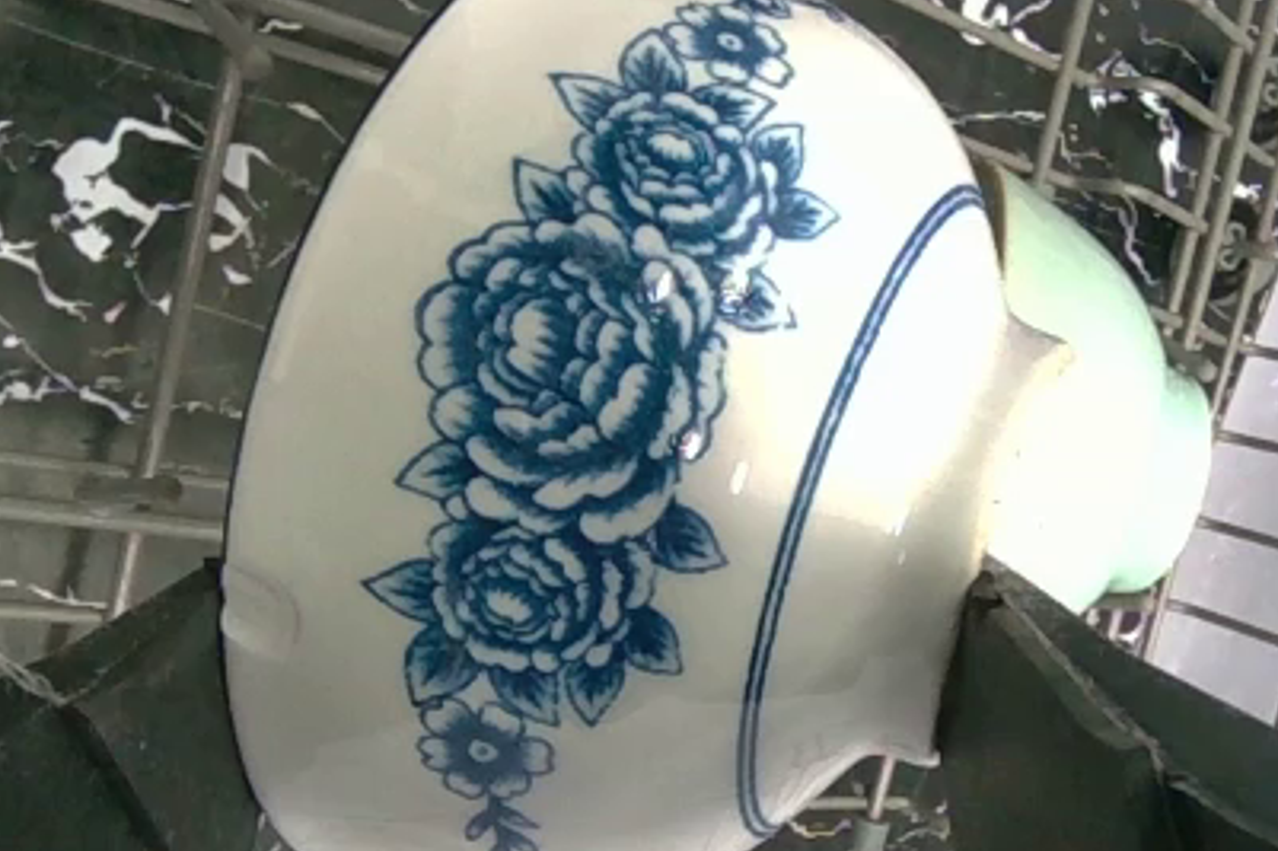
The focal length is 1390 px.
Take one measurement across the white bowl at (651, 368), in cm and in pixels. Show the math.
Real size ≈ 6.7 cm
Opposite edges: (277, 324), (979, 533)
Size in pixels = sqrt((979 - 277)^2 + (533 - 324)^2) = 732 px
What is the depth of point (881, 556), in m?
0.127
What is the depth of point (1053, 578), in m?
0.282
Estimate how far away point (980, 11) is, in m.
0.401
